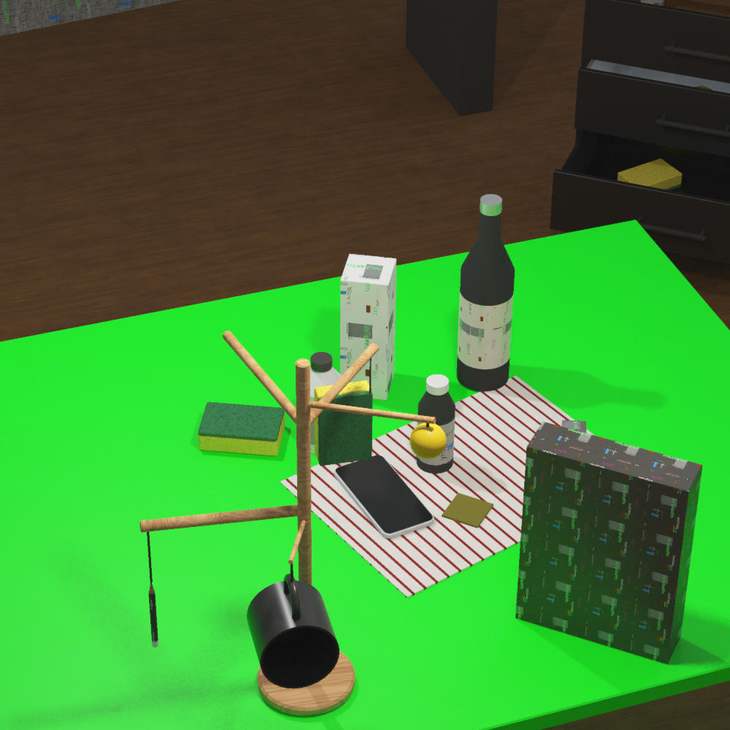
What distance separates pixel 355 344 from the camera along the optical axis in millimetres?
3071

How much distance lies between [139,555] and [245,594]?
16.0cm

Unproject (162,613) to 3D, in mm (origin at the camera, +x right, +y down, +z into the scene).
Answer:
(-257, 315, 2755)

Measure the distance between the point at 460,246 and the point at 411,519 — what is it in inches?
70.57

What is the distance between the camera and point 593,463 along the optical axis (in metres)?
2.563

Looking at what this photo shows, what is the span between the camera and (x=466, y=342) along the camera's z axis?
3.096 meters

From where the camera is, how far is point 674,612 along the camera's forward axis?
2.637m

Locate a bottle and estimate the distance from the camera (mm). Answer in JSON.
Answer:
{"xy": [445, 419], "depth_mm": 2930}

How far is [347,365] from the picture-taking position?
3095 millimetres

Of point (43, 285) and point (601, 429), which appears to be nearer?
point (601, 429)

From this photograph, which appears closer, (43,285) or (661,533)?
(661,533)

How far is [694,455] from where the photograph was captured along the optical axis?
9.916 ft

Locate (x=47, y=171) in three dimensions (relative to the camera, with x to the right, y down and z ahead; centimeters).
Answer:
(-70.8, -43.3, 485.3)

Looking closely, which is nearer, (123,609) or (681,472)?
(681,472)

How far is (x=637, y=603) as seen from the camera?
2652 mm

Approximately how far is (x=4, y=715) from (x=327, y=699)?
0.388 metres

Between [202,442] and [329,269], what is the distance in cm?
156.6

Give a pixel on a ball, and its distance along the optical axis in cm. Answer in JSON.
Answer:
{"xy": [428, 441], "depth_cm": 234.3}

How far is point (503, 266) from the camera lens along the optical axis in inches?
119.13
